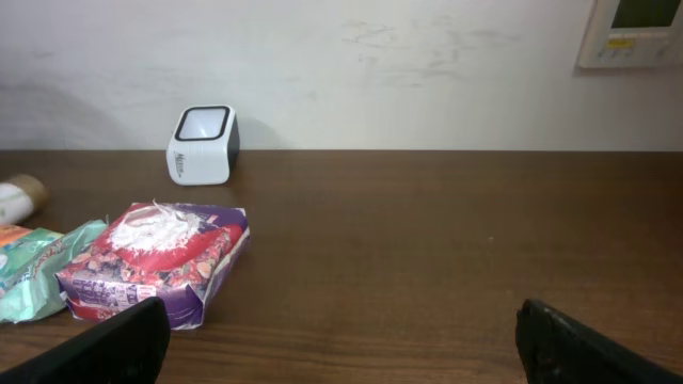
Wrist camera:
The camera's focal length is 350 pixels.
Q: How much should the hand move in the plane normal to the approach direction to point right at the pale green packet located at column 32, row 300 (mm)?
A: Left by 253mm, then down by 128mm.
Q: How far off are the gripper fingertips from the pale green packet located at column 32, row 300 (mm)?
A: Around 319mm.
